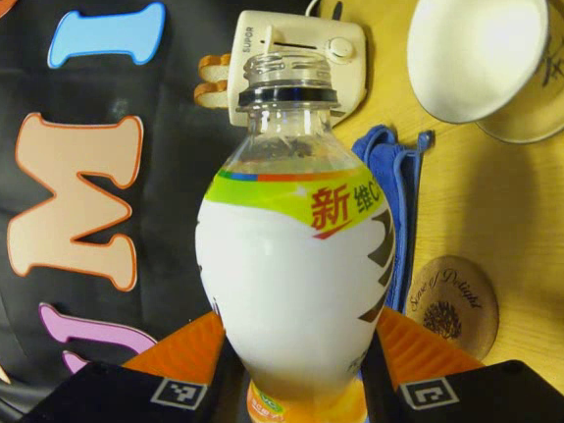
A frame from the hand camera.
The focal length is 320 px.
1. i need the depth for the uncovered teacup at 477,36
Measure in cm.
12.7 centimeters.
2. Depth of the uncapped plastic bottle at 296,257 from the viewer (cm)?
8.0 centimeters.
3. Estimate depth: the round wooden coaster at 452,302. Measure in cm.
18.6 centimeters.
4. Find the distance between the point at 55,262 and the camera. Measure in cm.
57.1 centimeters.
